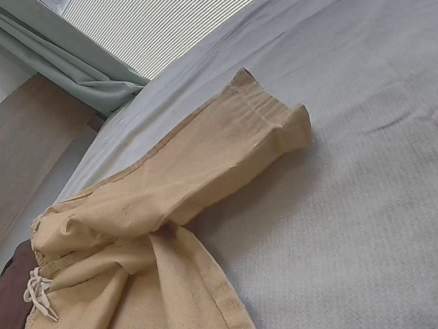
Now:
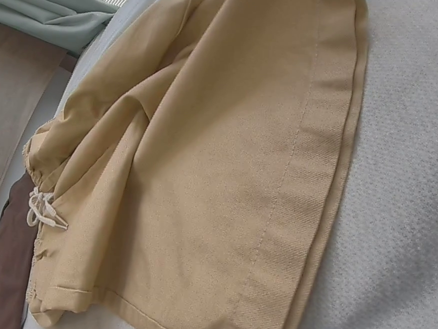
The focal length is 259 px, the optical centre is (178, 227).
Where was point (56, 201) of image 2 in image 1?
[51, 293]
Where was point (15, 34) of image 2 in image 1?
[50, 86]
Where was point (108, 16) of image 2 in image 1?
[137, 89]
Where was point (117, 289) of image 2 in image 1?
out of view
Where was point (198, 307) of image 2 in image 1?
out of view
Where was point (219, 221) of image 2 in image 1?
out of view
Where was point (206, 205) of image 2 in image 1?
out of view
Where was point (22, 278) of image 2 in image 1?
out of view
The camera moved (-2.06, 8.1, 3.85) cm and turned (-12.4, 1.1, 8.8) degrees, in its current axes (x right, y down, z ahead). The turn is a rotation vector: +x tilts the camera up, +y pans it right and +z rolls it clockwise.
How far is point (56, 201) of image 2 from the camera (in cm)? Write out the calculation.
Match in image 1: (51, 293)
Lens distortion: too large to triangulate
Depth ~ 31.8 cm
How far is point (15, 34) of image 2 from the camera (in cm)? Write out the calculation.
Match in image 1: (50, 86)
Lens distortion: too large to triangulate
Depth ~ 95.1 cm
